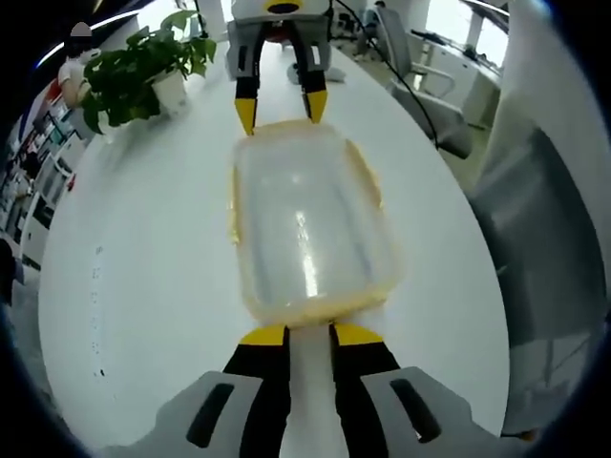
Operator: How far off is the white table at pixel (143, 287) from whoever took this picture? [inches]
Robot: Approximately 7.1in.
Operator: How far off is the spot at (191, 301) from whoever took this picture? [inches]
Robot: Approximately 7.0in.
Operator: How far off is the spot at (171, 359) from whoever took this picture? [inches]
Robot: Approximately 5.8in.
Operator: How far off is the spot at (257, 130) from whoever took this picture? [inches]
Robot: Approximately 7.5in.
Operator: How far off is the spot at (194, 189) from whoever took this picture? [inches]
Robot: Approximately 9.6in.
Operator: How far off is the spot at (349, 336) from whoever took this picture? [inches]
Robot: Approximately 3.5in.
